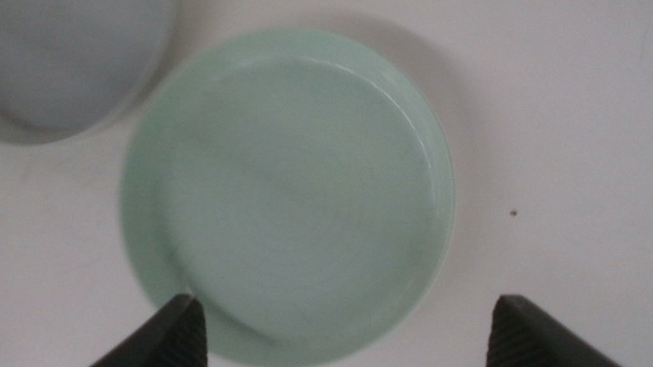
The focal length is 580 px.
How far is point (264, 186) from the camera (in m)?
0.33
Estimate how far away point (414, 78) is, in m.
0.32
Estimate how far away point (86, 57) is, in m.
0.37
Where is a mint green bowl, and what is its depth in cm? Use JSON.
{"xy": [288, 180], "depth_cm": 32.3}
